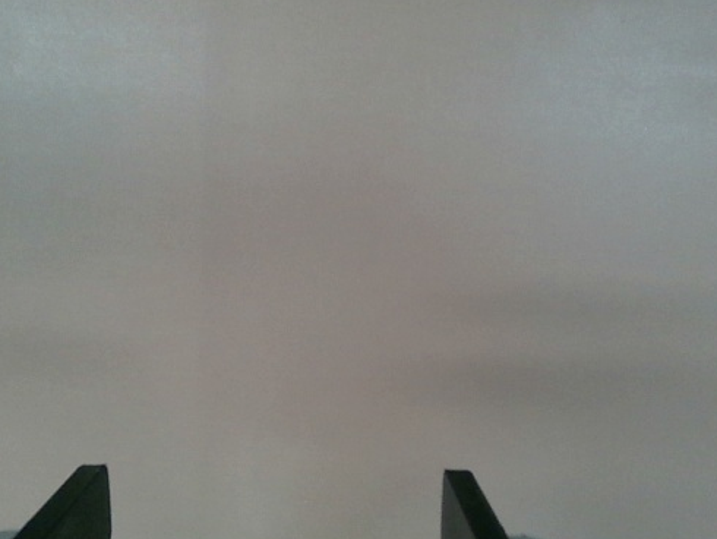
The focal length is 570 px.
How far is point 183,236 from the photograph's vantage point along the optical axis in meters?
0.557

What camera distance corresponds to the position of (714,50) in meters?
0.552

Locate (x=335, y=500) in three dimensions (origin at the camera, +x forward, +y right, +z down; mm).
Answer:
(622, -26, 255)

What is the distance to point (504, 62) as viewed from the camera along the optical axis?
54.3cm

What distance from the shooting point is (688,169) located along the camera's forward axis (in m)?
0.573

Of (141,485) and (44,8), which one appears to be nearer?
(44,8)

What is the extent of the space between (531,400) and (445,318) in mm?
132

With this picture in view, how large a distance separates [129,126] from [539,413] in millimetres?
512

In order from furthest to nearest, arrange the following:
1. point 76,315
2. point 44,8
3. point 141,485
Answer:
point 141,485
point 76,315
point 44,8

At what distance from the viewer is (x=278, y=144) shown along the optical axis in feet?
1.790

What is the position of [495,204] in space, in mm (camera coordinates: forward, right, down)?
(569, 134, -64)

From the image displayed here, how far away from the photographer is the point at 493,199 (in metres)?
0.568

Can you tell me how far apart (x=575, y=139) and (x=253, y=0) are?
33.3 cm

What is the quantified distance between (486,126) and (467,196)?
0.226ft

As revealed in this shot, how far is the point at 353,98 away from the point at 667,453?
0.505 meters

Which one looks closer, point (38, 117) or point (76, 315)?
point (38, 117)

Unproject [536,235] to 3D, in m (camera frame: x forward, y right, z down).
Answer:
(0.577, 0.176, -0.034)

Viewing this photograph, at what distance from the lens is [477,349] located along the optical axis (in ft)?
1.959

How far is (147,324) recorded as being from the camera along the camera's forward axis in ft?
1.875

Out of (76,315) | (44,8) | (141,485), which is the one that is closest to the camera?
(44,8)

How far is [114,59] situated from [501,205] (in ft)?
1.305

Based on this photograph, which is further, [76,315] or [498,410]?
[498,410]

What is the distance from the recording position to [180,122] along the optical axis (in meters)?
0.536
